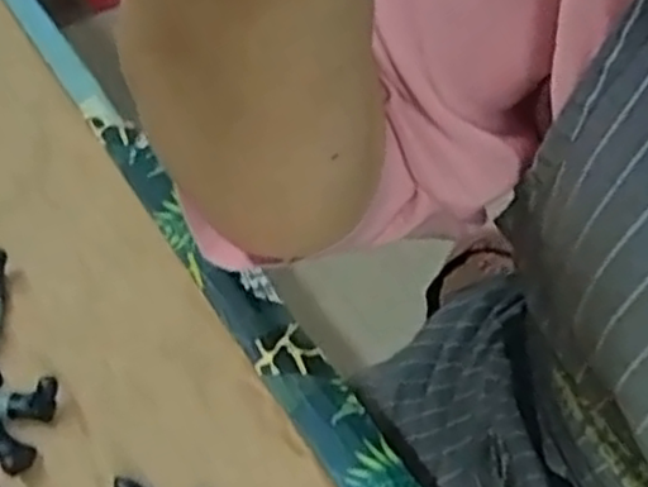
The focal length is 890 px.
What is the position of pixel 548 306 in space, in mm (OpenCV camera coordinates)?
(75, 21, 302)

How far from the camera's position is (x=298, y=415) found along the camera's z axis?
1.129 ft

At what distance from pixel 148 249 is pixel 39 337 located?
5.8 cm

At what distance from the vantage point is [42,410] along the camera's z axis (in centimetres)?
34.2

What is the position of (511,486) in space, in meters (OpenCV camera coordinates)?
(0.081, 0.105, 0.390)

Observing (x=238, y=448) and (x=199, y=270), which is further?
(x=199, y=270)

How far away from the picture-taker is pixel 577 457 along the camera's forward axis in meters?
0.33

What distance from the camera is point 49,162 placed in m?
0.40

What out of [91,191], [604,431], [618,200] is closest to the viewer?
[618,200]

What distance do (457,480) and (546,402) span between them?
3.81 inches

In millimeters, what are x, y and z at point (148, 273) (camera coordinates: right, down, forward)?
(-74, 13, 375)

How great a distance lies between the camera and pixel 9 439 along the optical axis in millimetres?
333

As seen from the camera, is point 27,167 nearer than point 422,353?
Yes

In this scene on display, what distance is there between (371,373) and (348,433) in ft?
0.56

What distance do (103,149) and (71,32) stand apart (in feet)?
3.65

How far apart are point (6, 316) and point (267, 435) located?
12.4 cm

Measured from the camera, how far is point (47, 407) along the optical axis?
34.3 centimetres

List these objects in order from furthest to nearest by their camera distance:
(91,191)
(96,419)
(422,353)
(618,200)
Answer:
(422,353), (91,191), (96,419), (618,200)

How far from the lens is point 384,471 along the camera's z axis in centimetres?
33.2

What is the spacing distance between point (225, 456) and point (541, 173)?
0.16 meters

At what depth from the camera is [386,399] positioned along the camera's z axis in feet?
1.60

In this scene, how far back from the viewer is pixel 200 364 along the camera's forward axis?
13.92 inches

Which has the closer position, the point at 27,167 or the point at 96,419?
the point at 96,419
